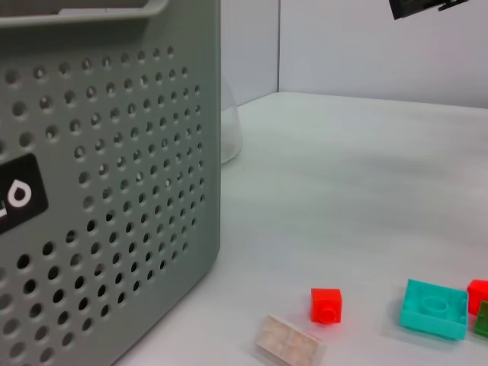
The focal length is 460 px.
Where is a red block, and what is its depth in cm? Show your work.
Location: (325, 305)
Edges: (325, 324), (327, 289)
Span in the image = √((327 − 325)² + (324 − 289)²) = 35 px
Actual span ≈ 1.8 cm
Depth = focal length × actual span ÷ span in the image = 460 × 1.8 ÷ 35 = 23.7 cm
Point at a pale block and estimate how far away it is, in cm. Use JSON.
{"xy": [290, 340], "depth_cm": 22.5}
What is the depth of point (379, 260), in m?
0.31
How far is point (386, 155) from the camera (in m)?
0.51
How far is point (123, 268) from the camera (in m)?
0.21
